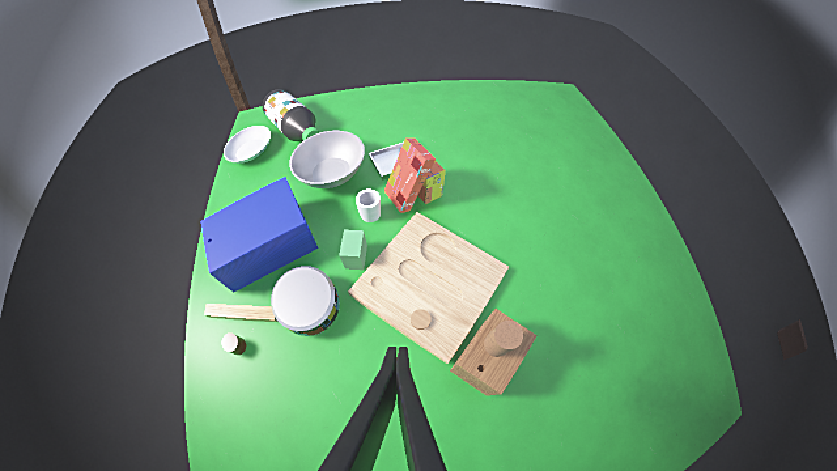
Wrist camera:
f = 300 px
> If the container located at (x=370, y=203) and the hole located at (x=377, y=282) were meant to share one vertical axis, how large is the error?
11.5 centimeters
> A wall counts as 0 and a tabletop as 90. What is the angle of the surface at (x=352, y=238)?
90 degrees
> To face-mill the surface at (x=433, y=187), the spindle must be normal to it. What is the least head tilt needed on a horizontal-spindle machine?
0 degrees
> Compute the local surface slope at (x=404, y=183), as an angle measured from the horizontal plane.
66 degrees
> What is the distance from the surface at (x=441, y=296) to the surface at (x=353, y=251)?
12.3 centimeters
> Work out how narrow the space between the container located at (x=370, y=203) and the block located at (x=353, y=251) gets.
3.6 centimeters
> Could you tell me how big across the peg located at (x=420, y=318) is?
2.4 centimeters
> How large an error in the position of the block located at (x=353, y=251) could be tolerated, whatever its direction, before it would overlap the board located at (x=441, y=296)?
0.7 centimeters
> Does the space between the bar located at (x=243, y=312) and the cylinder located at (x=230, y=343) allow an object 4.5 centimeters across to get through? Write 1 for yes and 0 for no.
0
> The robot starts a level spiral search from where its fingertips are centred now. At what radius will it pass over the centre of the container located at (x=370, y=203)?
24.7 centimeters
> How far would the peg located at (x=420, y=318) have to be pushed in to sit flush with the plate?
0.6 centimeters
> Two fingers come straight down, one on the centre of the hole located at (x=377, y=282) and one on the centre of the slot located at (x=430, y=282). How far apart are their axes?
6.8 centimeters
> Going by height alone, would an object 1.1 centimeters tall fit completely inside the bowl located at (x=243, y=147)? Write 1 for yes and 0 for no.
1
